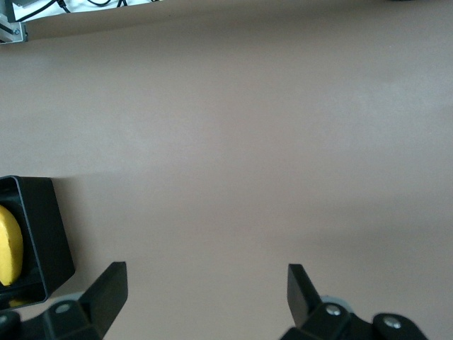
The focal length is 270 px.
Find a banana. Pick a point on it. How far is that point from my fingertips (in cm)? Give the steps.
Where the fingertips would meet: at (210, 270), depth ~ 16.4 cm
Banana: at (11, 244), depth ~ 54.9 cm
Ahead = object depth - fingertip depth = 54.9 - 16.4 = 38.5 cm
Right of the fingertips ~ -42.7 cm
Down from the fingertips ~ 8.8 cm
Straight-line distance = sqrt(ahead**2 + right**2 + down**2) = sqrt(38.5**2 + (-42.7)**2 + 8.8**2) = 58.2 cm
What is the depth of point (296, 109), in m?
0.57
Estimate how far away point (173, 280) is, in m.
0.59
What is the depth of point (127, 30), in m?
0.58
